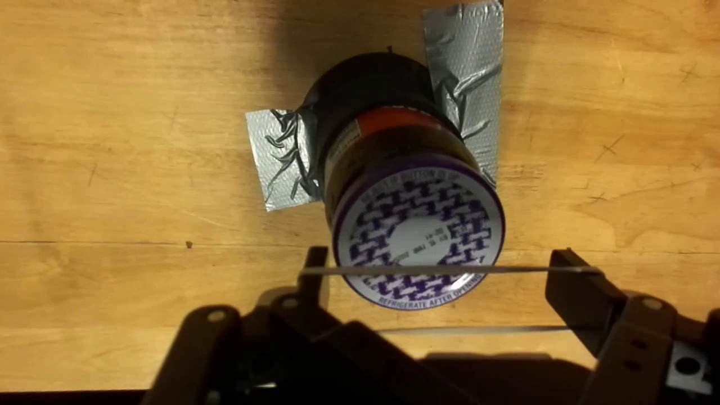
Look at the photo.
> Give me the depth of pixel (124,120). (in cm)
The distance from the camera to pixel (124,120) comes out to 25.8 centimeters.
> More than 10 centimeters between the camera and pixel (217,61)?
yes
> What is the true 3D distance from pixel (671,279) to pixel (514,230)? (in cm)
The segment joining pixel (671,279) and pixel (514,230) has a length of 15.9 centimeters.
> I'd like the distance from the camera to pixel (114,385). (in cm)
The image puts pixel (114,385) at a depth of 36.0 centimeters.
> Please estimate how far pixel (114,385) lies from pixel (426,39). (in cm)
Measured in 3D, the distance from pixel (114,385) to pixel (426,39) is 37.9 centimeters.
